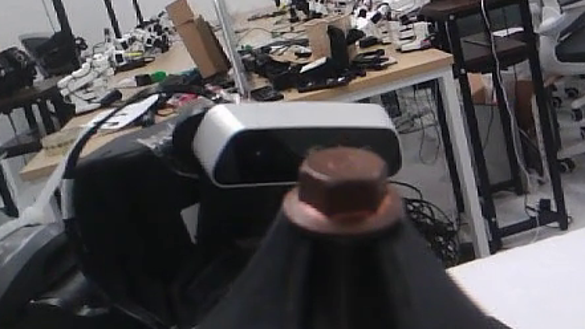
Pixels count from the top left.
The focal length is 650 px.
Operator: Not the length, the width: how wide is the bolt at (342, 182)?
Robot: Around 0.014 meters
